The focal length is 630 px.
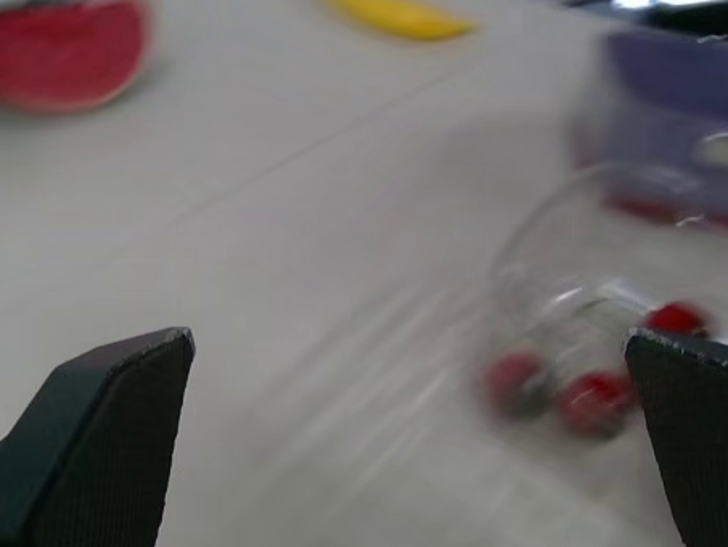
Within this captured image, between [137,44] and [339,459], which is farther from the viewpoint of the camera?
[137,44]

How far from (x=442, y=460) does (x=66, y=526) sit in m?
0.23

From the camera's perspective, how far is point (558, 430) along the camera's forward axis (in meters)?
0.29

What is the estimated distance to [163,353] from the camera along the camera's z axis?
0.09m

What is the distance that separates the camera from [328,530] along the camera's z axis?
0.24m

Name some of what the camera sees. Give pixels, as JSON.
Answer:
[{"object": "bowl", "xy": [593, 327]}]

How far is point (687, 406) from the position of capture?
0.277ft

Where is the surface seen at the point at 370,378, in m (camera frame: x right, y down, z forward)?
(0.003, 0.051, 0.307)

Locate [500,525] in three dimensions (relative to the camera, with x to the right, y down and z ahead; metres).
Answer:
(0.056, 0.103, 0.255)

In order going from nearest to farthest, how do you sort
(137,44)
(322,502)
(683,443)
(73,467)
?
1. (73,467)
2. (683,443)
3. (322,502)
4. (137,44)

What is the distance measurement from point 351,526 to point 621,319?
0.20 m

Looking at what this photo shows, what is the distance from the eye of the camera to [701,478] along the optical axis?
3.16 inches

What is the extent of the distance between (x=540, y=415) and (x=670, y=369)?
217 millimetres

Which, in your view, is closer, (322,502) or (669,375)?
(669,375)

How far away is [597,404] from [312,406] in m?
0.13

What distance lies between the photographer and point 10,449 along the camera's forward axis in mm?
61

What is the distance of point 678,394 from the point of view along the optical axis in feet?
0.28

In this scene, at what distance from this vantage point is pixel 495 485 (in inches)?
10.57
